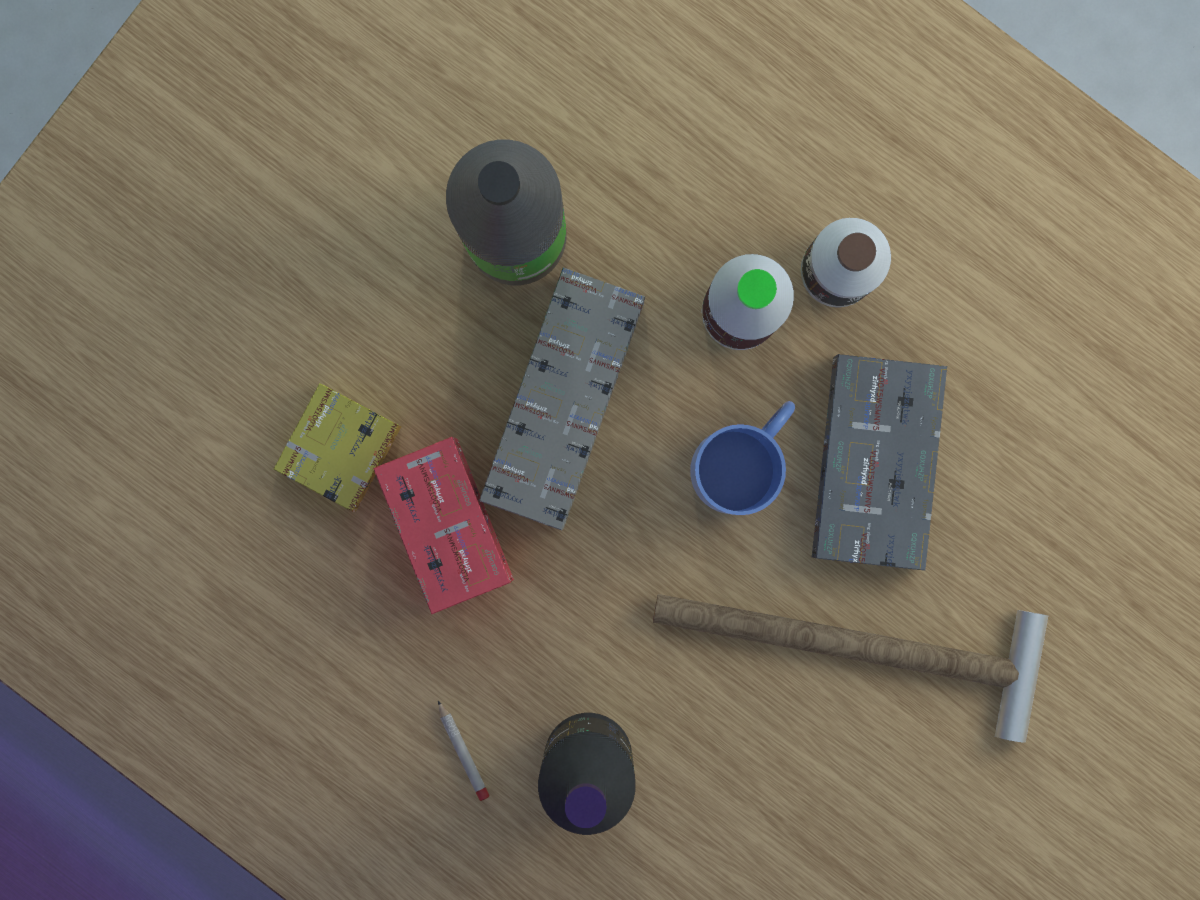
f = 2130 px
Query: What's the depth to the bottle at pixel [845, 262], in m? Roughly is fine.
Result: around 1.7 metres
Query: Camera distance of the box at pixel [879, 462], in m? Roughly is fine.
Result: around 1.8 metres
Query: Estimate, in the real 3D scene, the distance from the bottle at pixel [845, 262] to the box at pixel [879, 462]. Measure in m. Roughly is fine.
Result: around 0.2 metres
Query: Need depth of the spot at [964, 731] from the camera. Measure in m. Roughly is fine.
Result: around 1.8 metres
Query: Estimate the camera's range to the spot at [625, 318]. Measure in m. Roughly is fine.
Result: around 1.8 metres
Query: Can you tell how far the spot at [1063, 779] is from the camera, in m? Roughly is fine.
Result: around 1.8 metres
